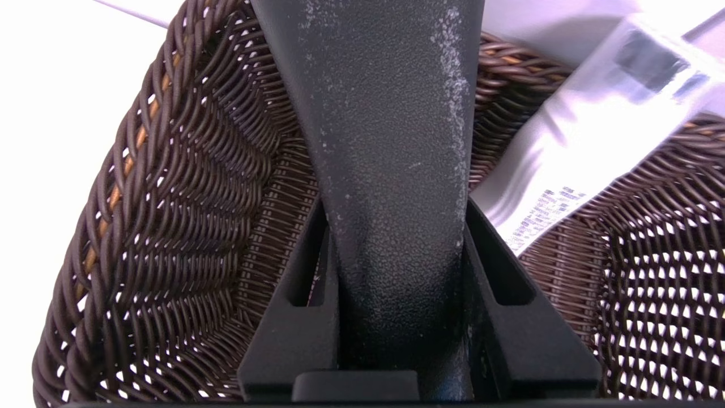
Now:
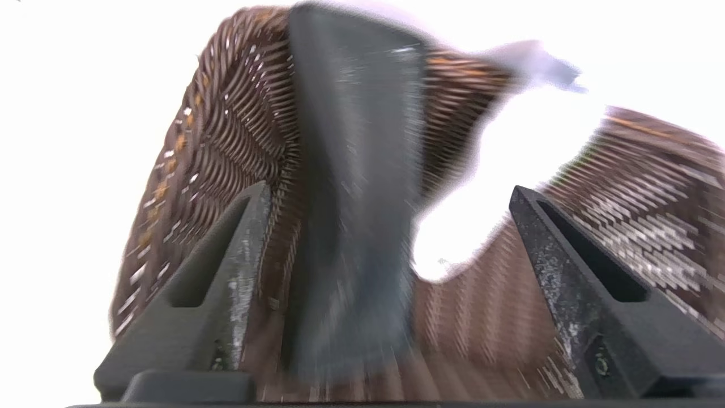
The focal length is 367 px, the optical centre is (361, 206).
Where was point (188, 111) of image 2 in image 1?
[151, 98]
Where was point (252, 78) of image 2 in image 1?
[239, 58]
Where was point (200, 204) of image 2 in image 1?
[168, 213]
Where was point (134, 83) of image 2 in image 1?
[107, 60]
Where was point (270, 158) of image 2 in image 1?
[261, 154]
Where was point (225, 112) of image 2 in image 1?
[203, 99]
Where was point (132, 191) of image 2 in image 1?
hidden
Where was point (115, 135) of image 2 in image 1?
[83, 120]
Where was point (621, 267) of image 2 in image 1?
on the gripper
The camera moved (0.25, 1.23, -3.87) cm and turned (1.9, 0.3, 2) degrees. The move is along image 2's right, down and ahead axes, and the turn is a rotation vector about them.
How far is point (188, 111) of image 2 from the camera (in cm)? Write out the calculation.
In image 1: (151, 98)
Lens distortion: small
Without the rotation = (151, 98) rotated by (-1.9, -0.3, -2) degrees = (147, 118)
Parallax in x = 147 - 188 = -41 px
Pixels from centre = 147 - 361 = -214 px
Depth = (focal length * move right - pixels from centre * move ahead) / parallax = (367 * 0.25 - (-214) * (-3.87)) / (-41) = (91.75 - 828.18) / (-41) = -736.43 / (-41) = 18.0 cm
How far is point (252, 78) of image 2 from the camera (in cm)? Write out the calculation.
In image 1: (239, 58)
Lens distortion: small
Without the rotation = (239, 58) rotated by (-1.9, -0.3, -2) degrees = (234, 76)
Parallax in x = 234 - 252 = -18 px
Pixels from centre = 234 - 361 = -127 px
Depth = (focal length * move right - pixels from centre * move ahead) / parallax = (367 * 0.25 - (-127) * (-3.87)) / (-18) = (91.75 - 491.49) / (-18) = -399.74 / (-18) = 22.2 cm
